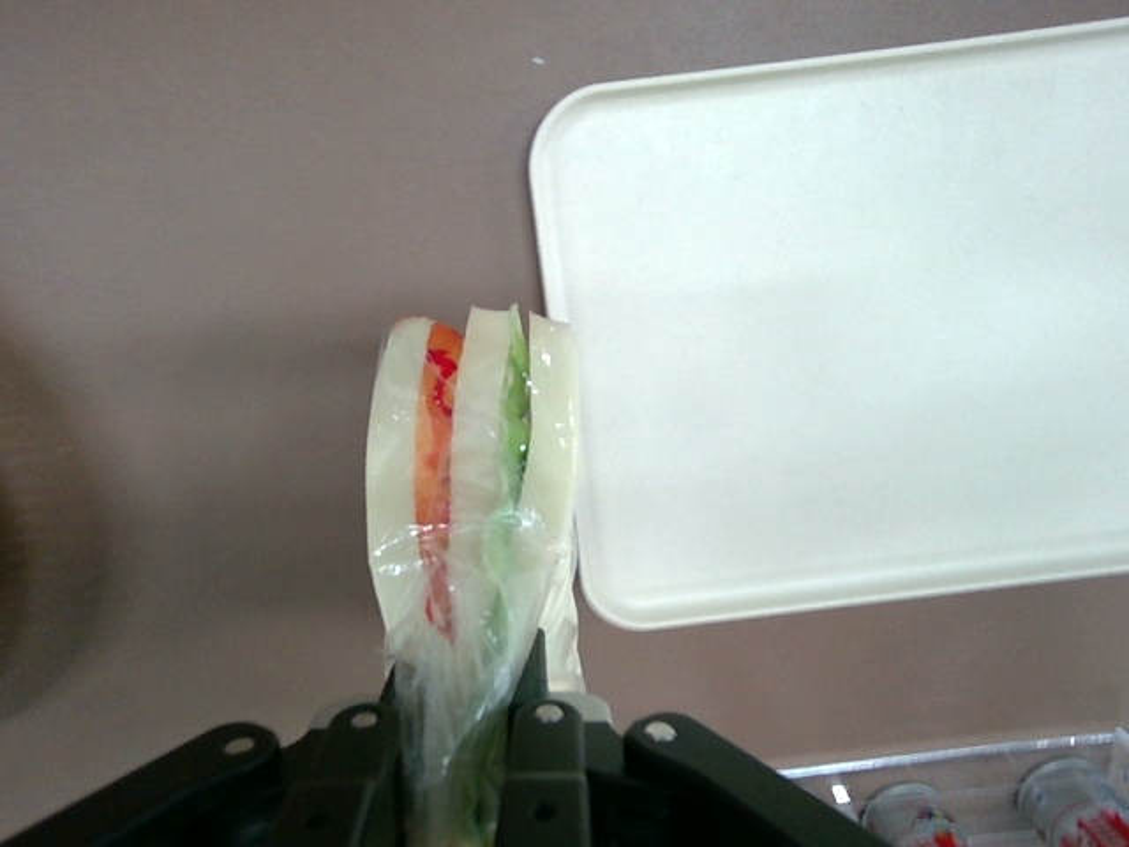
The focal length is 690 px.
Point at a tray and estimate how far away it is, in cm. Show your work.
Pixel: (837, 277)
Edge pixels: (824, 58), (891, 598)
Size in pixels = √((891 − 824)² + (598 − 58)²) = 544 px
Real size ≈ 27.8 cm
Depth = focal length × real size ÷ size in pixels = 690 × 27.8 ÷ 544 = 35.3 cm
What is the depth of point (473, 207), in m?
0.311
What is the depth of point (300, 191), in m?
0.306
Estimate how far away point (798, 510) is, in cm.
36.3
